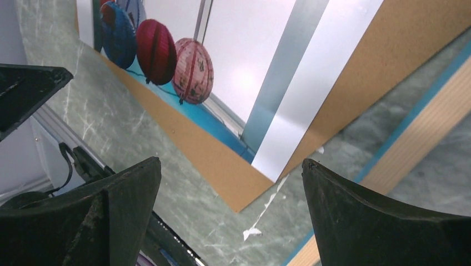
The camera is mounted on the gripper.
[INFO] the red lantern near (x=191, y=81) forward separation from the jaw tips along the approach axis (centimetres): 9.7
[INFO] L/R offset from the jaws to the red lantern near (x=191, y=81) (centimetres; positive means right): -3.9
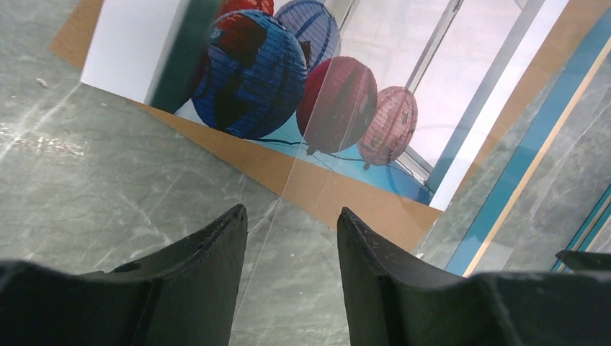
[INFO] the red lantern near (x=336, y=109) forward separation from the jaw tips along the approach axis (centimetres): 8.2
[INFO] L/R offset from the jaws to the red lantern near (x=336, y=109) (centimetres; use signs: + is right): +2.6
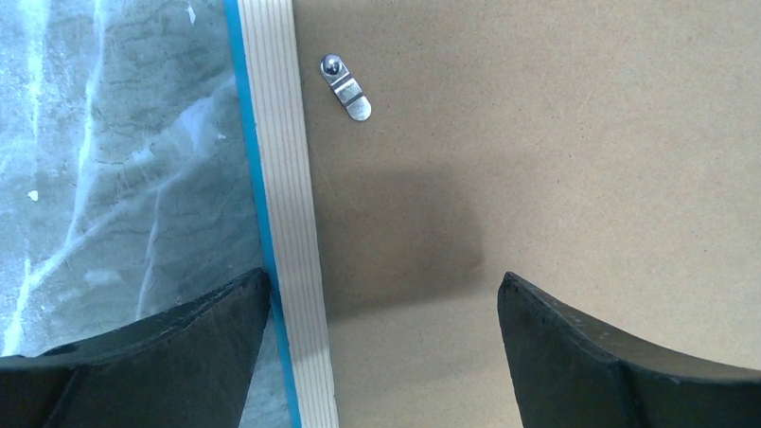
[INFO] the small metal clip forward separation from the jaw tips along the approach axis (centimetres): 4.8
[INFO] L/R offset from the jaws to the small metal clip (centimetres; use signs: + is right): -1.3
